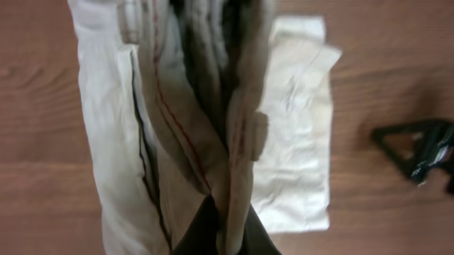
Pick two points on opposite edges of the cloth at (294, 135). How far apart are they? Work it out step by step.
Actual size ≈ 29.5 cm
Edge pixels: (288, 231), (303, 17)
Size in the image = sqrt((303 - 288)^2 + (231 - 17)^2) = 215 px
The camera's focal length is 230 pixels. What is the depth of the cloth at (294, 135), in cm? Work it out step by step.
Depth = focal length * actual size / size in the image = 230 * 29.5 / 215 = 31.6 cm
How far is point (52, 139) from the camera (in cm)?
29.9
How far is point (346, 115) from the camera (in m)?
0.32
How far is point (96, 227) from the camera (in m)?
0.32
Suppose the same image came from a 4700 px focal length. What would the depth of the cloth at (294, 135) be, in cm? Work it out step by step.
Depth = focal length * actual size / size in the image = 4700 * 29.5 / 215 = 644.9 cm
